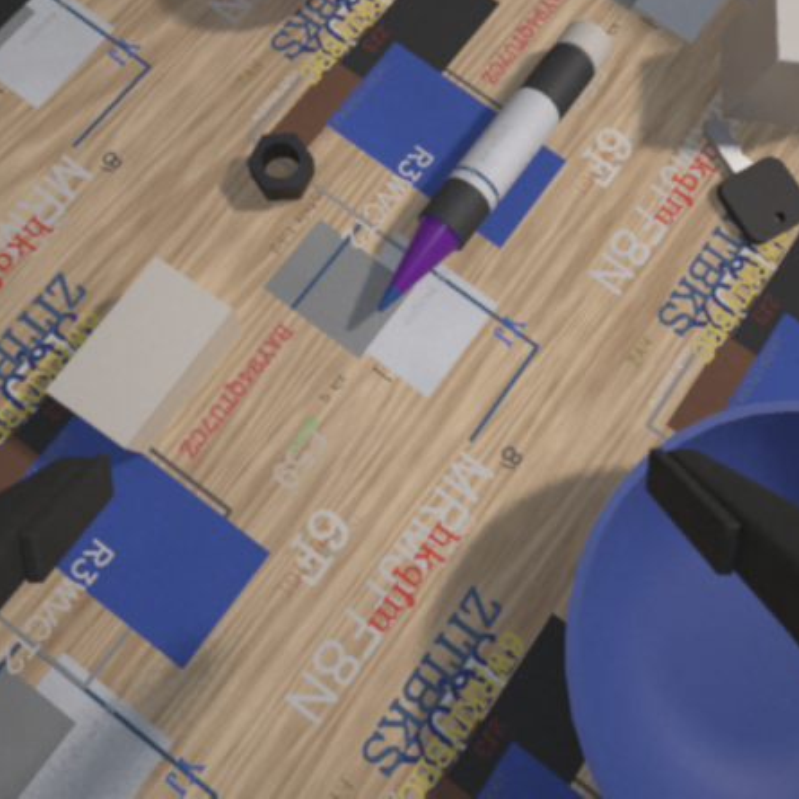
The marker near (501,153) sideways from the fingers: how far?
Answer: 4.0 cm to the right
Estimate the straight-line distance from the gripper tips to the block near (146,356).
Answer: Roughly 10.2 cm
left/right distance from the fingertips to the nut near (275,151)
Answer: 3.5 cm to the left
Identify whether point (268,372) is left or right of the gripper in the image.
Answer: Left
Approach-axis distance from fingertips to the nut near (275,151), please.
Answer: Roughly 12.6 cm
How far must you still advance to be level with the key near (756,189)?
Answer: Roughly 12.9 cm
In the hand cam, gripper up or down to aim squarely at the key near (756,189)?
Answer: Up
